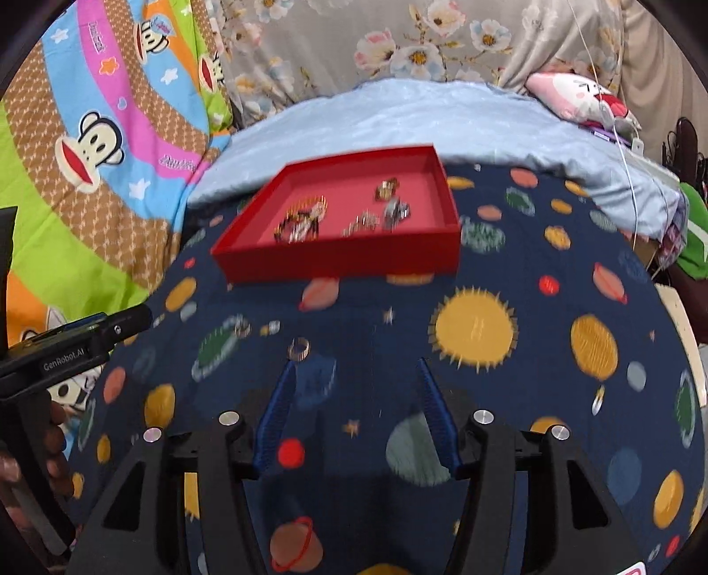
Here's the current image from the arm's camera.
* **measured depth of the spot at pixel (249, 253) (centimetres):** 24.6
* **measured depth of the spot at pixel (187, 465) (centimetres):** 6.0
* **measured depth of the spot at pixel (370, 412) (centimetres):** 16.9
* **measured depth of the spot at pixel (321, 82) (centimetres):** 89.2
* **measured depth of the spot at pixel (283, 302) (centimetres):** 25.4
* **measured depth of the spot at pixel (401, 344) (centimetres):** 20.0
